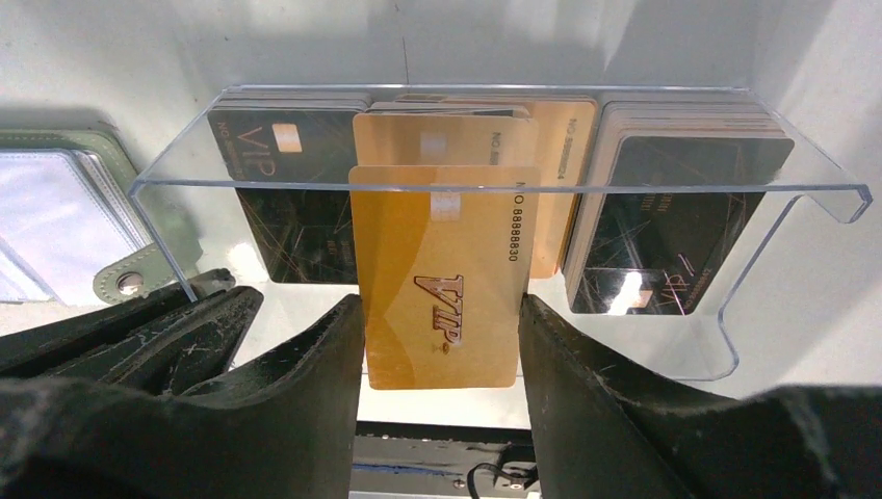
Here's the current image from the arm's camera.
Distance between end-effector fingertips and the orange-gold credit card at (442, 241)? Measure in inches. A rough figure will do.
1 inch

